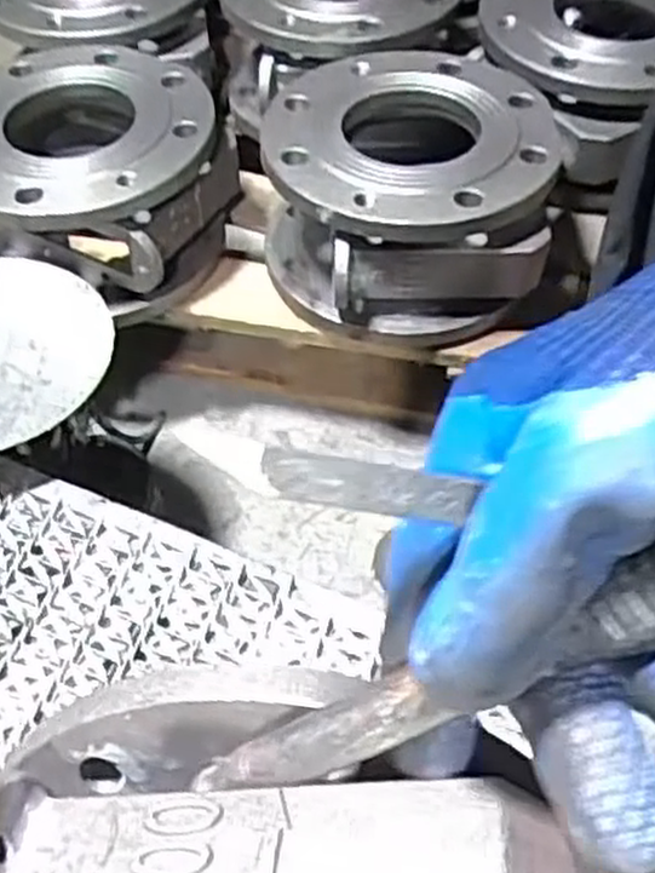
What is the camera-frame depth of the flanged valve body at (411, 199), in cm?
73.0
